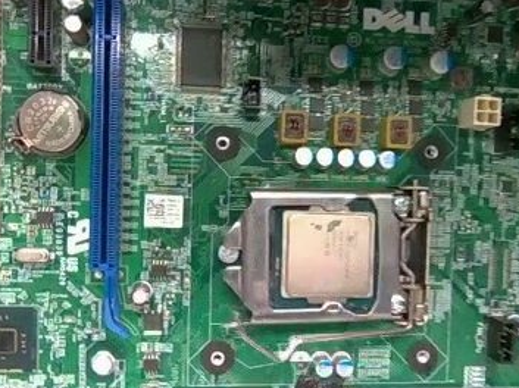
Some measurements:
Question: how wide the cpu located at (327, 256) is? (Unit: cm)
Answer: about 3.2 centimeters

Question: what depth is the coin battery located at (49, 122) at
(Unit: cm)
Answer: about 18.8 centimeters

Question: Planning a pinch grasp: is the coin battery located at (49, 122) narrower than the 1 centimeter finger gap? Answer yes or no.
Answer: no

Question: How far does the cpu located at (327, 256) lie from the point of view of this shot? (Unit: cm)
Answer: about 20.2 centimeters

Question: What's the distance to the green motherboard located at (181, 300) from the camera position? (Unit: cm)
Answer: about 20.2 centimeters

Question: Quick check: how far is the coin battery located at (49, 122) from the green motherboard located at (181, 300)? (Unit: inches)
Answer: about 2.9 inches

